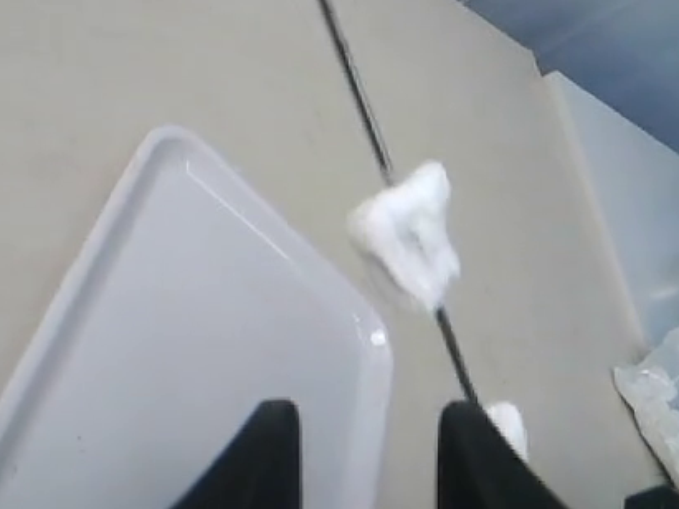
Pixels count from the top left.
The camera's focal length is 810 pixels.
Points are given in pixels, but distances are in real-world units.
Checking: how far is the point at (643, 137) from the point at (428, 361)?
86.9 cm
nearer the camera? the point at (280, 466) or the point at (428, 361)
the point at (280, 466)
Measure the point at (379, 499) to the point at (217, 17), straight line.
29.0 cm
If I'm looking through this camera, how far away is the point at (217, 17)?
48.3 cm
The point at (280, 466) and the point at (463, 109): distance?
67.0 cm
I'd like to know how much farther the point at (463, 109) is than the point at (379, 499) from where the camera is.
30.6 cm
